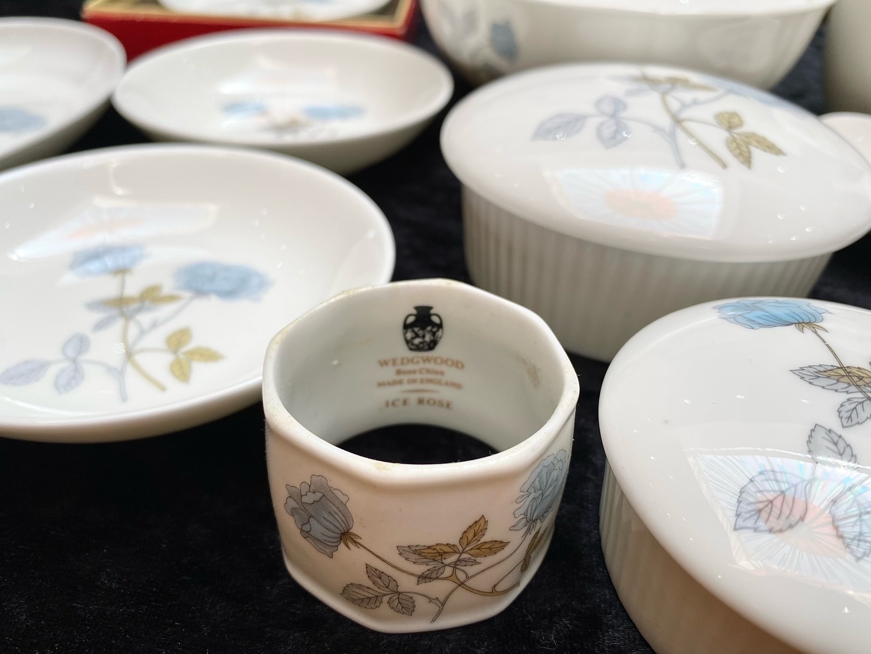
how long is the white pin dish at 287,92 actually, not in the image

99 mm.

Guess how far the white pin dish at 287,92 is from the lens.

300 mm.

